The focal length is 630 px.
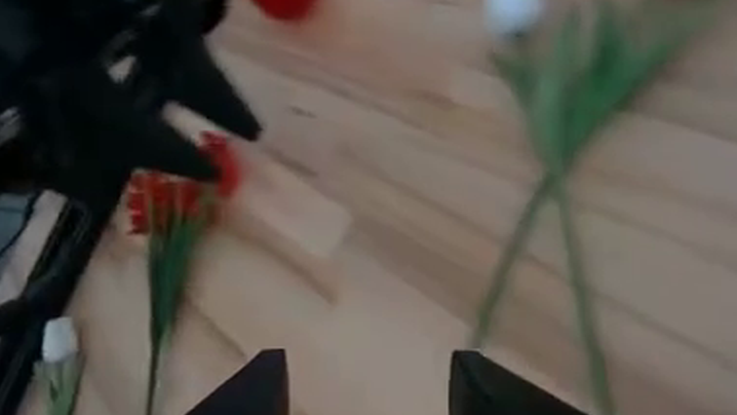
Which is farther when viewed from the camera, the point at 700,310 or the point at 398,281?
the point at 398,281

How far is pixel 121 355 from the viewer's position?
22.49 inches

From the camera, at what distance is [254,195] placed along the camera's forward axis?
1.724 ft

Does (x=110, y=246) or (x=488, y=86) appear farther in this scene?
(x=110, y=246)

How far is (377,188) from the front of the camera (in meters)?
0.448

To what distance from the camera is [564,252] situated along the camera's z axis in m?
0.354

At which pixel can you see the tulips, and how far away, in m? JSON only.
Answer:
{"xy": [552, 170], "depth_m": 0.373}

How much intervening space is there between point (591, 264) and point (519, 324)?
5.0 centimetres

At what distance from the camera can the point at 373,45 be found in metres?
0.496

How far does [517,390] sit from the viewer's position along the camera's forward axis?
0.289ft

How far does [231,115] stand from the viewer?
30.9cm

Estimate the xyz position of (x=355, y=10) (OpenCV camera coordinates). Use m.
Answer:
(-0.012, -0.155, 0.522)

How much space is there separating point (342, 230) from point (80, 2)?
0.756 ft

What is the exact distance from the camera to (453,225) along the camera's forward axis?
40.3 cm

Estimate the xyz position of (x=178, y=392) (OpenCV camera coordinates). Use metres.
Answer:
(-0.159, 0.154, 0.508)

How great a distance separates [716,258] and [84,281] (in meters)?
0.583

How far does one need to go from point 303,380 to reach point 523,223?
0.602 feet

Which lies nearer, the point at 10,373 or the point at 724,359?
the point at 724,359
